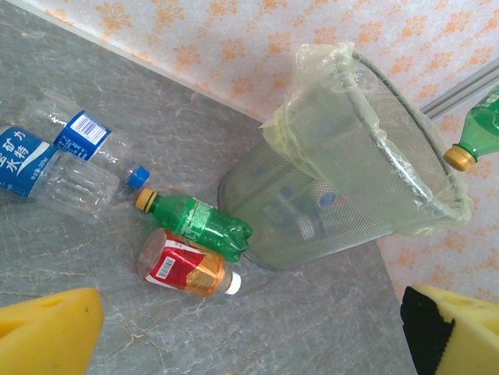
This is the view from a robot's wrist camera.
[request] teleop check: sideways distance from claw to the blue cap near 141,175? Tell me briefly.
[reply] For the blue cap near 141,175: 14.3 centimetres left.
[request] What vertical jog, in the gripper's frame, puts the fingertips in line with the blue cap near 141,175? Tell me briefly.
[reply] It's 8.9 centimetres down in the gripper's frame.
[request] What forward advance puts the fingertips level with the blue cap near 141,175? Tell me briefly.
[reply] 30.0 centimetres.
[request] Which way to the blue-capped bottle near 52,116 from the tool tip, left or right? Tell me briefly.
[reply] I'm going with left.
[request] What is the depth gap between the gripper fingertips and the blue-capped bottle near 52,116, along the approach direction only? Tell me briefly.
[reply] About 27.4 centimetres, forward only.
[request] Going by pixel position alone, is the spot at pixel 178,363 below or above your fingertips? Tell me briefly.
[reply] In the camera image, the spot at pixel 178,363 is below the fingertips.
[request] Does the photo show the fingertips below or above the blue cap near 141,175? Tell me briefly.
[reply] The fingertips appear below the blue cap near 141,175 in the photo.
